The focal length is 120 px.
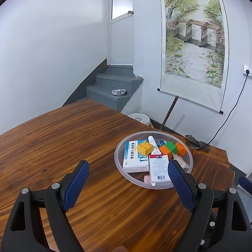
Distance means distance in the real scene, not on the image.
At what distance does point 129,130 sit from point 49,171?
1.117ft

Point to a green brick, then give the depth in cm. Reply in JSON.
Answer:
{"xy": [171, 146], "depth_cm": 30.1}

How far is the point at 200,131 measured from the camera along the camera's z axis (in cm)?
112.4

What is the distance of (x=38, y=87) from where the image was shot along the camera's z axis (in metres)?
1.399

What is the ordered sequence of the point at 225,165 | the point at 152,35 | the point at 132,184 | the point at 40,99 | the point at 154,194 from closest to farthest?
the point at 154,194 → the point at 132,184 → the point at 225,165 → the point at 152,35 → the point at 40,99

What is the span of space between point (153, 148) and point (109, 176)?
0.471 feet

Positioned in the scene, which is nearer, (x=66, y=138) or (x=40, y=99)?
(x=66, y=138)

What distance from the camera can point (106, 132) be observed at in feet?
1.568

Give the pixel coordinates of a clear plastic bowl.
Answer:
(118, 165)

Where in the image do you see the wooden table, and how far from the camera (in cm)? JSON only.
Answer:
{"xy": [51, 140], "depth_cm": 43.2}

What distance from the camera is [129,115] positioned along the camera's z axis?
162.1 cm

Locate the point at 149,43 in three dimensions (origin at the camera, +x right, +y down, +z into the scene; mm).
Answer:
(284, -1025, 1182)

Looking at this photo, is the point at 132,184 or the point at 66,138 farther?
the point at 66,138

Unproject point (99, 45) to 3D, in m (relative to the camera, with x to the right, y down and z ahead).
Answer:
(-0.493, -1.456, 1.760)

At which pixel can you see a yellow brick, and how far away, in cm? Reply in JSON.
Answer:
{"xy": [144, 147], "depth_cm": 29.6}

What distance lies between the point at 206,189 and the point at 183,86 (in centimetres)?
126.8

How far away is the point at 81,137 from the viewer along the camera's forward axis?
445mm

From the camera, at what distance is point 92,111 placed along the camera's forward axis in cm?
66.5

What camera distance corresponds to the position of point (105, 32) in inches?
66.12

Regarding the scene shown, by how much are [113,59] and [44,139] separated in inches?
77.19

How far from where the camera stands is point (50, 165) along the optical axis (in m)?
0.314

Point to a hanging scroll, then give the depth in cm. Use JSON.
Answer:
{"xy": [193, 48], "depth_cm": 83.5}
